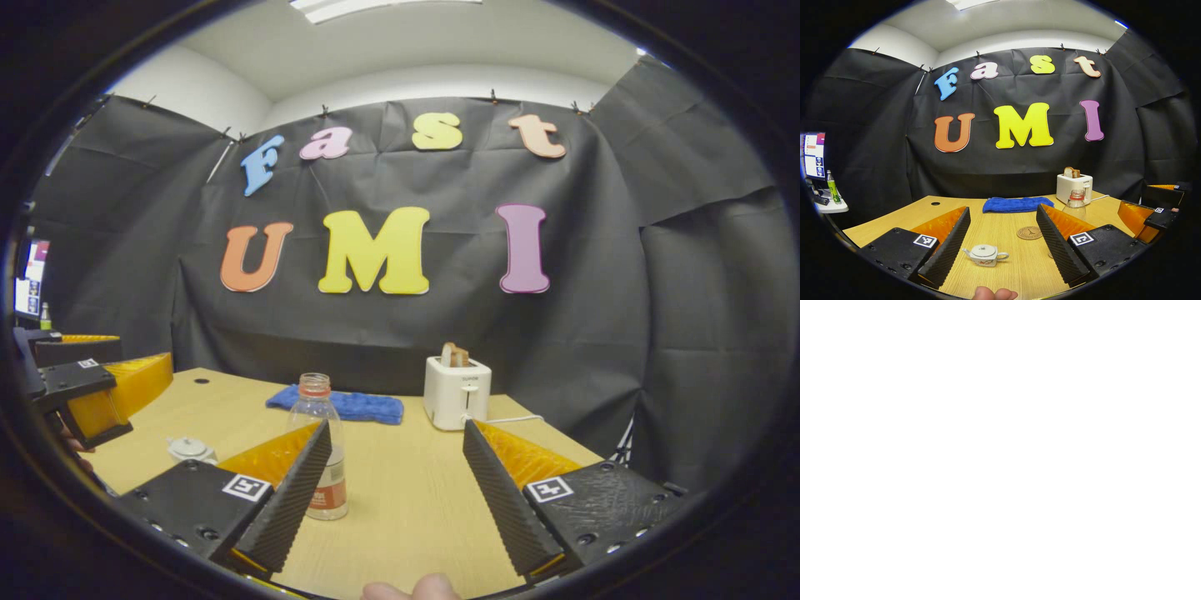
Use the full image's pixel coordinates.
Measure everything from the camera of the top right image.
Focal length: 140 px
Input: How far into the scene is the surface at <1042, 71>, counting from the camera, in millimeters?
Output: ~787 millimeters
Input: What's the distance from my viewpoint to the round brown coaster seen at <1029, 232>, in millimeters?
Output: ~352 millimeters
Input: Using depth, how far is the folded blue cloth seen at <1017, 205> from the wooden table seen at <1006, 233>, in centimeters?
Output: ~22.9 centimeters
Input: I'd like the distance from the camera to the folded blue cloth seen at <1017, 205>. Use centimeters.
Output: ~58.1 centimeters
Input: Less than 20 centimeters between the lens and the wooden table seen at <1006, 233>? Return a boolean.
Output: False
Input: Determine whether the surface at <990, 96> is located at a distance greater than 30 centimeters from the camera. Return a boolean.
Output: True
